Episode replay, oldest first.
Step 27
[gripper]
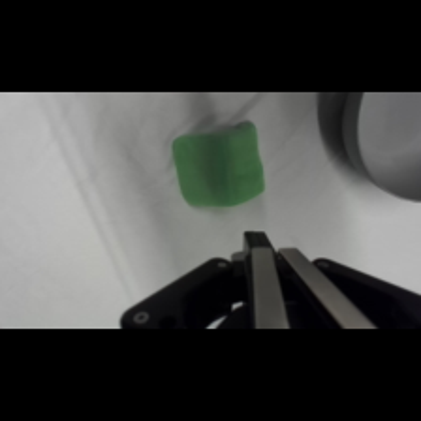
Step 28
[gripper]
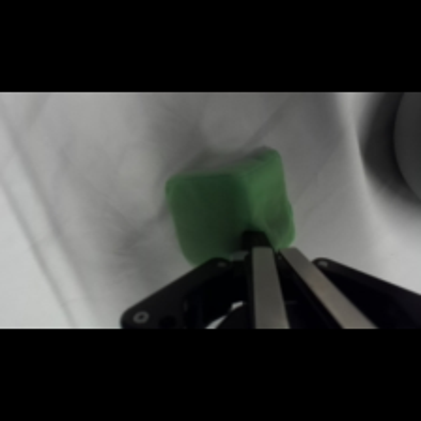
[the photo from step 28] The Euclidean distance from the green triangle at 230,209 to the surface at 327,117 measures 0.124 metres.
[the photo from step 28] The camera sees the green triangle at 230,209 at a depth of 0.154 metres.
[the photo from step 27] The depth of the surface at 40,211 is 0.281 metres.
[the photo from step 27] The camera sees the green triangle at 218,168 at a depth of 0.234 metres.
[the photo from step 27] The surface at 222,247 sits 0.308 metres from the camera.
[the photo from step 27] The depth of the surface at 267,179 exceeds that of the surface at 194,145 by 0.045 metres.
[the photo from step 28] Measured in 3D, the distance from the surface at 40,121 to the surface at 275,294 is 0.204 metres.
